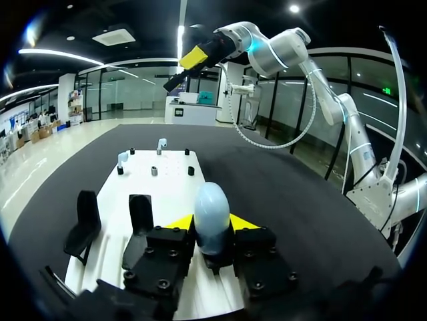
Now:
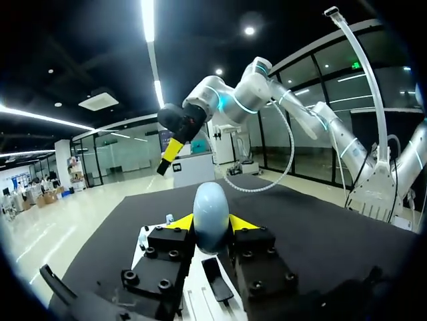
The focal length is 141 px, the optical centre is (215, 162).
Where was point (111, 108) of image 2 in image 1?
[126, 44]
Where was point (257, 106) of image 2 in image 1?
[291, 61]
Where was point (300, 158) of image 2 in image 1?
[301, 144]
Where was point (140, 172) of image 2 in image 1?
[140, 113]
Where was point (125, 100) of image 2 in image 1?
[142, 39]
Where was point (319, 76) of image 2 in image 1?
[348, 79]
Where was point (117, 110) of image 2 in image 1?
[131, 47]
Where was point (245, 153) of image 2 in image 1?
[250, 118]
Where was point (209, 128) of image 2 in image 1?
[222, 84]
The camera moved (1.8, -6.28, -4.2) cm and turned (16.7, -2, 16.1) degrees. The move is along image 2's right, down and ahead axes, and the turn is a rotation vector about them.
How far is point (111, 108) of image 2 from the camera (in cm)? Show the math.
Match in image 1: (126, 44)
Lens distortion: too large to triangulate
Estimated depth ≈ 324.2 cm
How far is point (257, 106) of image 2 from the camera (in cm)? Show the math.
Match in image 1: (291, 61)
Lens distortion: too large to triangulate
Estimated depth ≈ 35.7 cm
